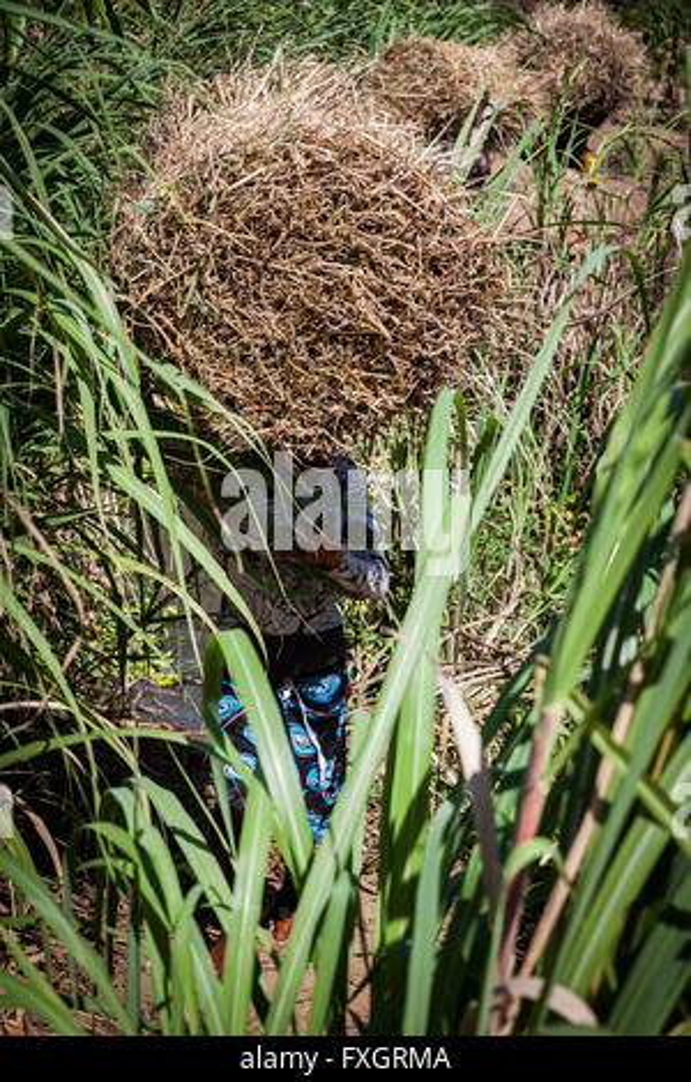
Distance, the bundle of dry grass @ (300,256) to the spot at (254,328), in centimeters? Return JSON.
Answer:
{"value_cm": 21.1}
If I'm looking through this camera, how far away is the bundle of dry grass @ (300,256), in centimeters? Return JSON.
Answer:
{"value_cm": 410.2}
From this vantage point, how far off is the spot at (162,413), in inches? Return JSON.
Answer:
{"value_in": 166.9}
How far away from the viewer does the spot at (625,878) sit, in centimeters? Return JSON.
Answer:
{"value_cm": 311.3}
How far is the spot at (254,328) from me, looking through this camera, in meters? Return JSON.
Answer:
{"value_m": 4.112}
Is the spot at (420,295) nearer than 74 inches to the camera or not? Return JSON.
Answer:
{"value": false}
